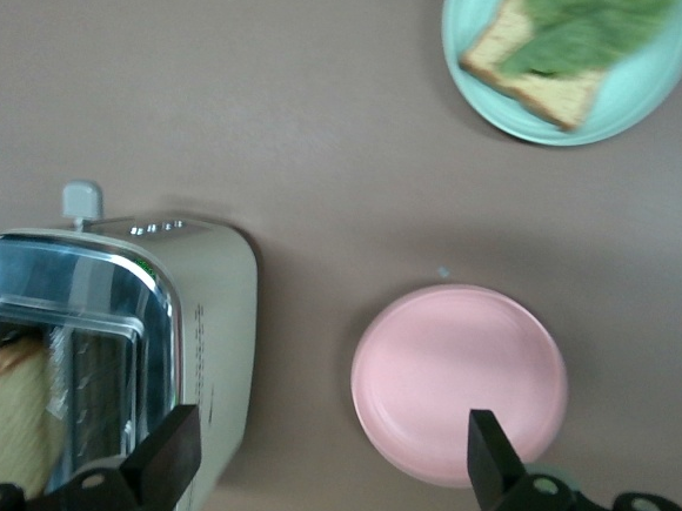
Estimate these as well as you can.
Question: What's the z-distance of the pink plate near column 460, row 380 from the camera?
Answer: Close to 45.1 cm.

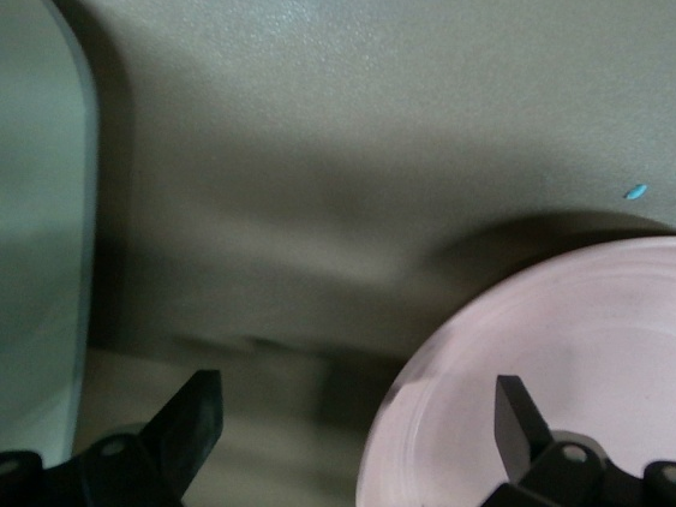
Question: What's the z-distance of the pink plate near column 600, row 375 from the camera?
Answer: Close to 17.8 cm.

